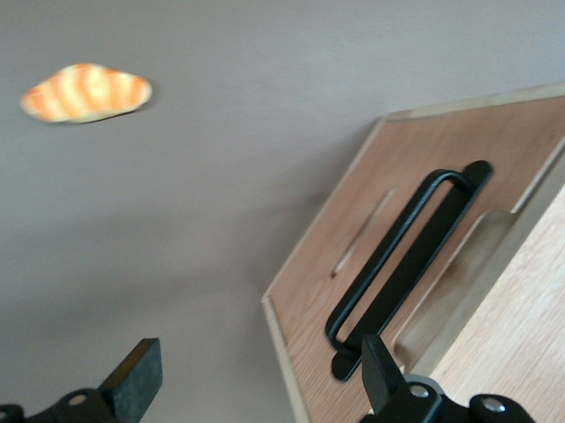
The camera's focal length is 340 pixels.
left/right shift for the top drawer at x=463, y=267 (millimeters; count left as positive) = -135
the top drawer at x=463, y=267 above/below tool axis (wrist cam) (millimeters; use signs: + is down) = -5
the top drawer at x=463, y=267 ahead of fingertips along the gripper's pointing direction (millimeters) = 73
